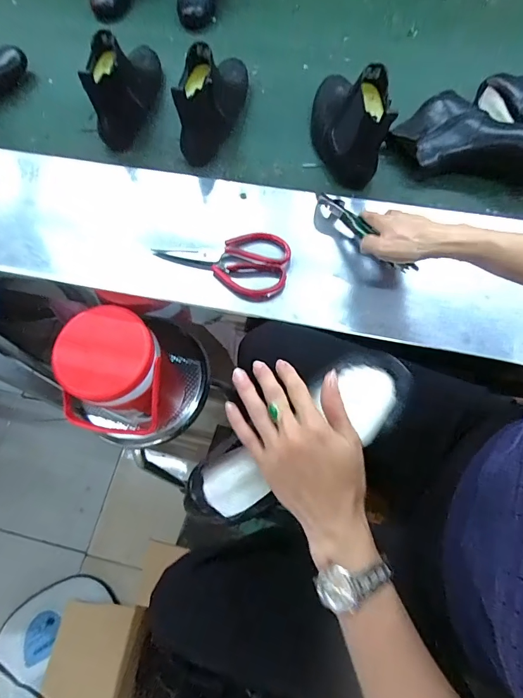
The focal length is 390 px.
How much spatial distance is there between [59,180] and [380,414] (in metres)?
0.635

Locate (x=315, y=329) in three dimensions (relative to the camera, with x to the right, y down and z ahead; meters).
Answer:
(0.074, -0.027, 0.525)

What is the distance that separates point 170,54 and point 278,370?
2.510 ft

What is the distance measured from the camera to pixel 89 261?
0.588m

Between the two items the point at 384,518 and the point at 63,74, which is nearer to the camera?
the point at 384,518

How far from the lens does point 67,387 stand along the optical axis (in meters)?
0.541

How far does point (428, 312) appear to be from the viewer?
530 mm

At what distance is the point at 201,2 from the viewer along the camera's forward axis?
0.816m

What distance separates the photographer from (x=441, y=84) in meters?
0.919

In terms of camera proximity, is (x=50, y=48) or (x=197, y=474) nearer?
(x=197, y=474)

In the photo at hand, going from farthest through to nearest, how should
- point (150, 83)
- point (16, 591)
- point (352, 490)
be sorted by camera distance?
1. point (16, 591)
2. point (150, 83)
3. point (352, 490)

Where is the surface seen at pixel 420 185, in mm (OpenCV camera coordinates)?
(267, -275, 650)

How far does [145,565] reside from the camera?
113.1cm

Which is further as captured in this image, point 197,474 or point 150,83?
point 150,83

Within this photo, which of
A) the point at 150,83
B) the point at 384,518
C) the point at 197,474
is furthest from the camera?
the point at 150,83

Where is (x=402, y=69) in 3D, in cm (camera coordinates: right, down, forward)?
(31.2, -62.0, 85.7)

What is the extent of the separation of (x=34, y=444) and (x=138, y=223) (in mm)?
991

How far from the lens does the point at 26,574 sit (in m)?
1.102

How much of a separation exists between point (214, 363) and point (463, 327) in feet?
2.440

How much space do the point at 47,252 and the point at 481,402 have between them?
65.6 cm

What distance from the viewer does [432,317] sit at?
20.69 inches

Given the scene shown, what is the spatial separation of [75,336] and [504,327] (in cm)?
59.9

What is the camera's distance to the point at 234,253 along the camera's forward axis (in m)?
0.575
